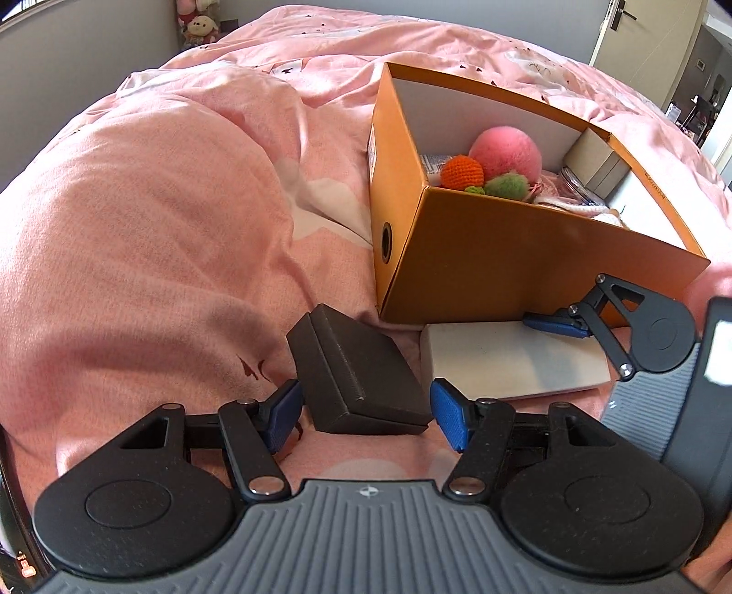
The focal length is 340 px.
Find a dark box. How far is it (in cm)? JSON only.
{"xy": [357, 379], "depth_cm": 16.2}
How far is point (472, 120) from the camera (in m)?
0.315
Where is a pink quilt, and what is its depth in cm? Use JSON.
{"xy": [151, 219], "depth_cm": 13.5}
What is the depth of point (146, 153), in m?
0.146
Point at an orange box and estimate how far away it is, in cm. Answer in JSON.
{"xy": [503, 260], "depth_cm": 19.0}
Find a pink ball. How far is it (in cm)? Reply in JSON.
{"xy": [505, 152], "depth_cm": 28.4}
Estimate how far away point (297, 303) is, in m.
0.229
